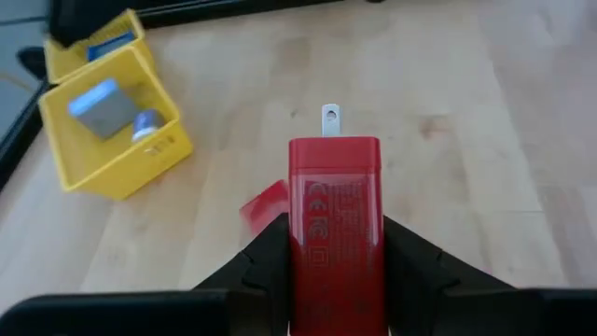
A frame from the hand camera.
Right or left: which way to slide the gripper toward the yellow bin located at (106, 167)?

The yellow bin located at (106, 167) lies to the gripper's left.

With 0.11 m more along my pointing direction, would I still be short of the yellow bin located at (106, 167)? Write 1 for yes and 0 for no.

1

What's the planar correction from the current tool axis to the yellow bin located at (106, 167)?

To center the yellow bin located at (106, 167) on the tool axis, the gripper moves 0.174 m to the left and 0.028 m down.

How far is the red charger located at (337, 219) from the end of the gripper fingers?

Straight-line range from the fingertips to the red charger located at (337, 219): 0.025 m.

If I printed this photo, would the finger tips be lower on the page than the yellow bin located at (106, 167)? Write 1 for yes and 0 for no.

1.

